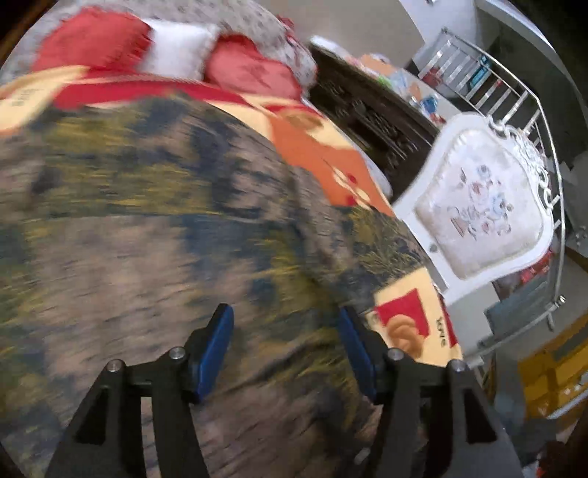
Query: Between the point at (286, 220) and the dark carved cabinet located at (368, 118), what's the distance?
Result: 98.4 centimeters.
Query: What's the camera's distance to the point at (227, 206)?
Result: 17.6 centimeters.
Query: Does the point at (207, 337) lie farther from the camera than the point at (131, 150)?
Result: No.
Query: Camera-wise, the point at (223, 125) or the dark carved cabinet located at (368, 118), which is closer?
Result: The point at (223, 125).
